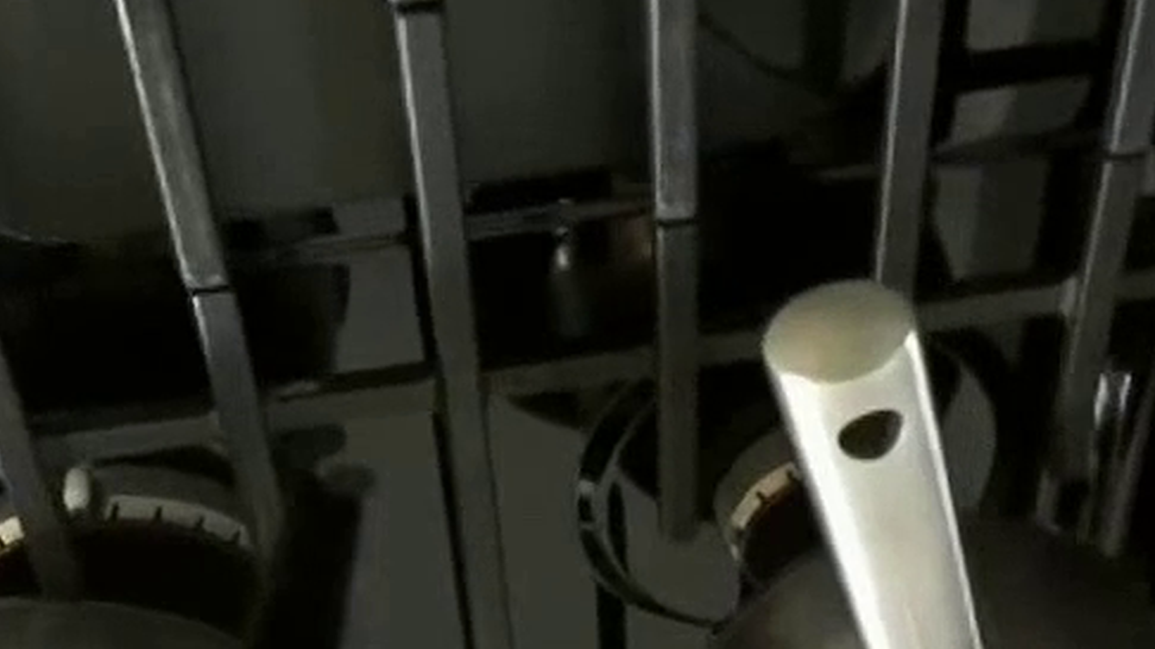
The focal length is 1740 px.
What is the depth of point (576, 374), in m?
0.409
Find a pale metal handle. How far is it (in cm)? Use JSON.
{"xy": [847, 355], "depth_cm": 26.1}
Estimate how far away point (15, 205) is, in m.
0.391
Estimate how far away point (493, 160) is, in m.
0.399
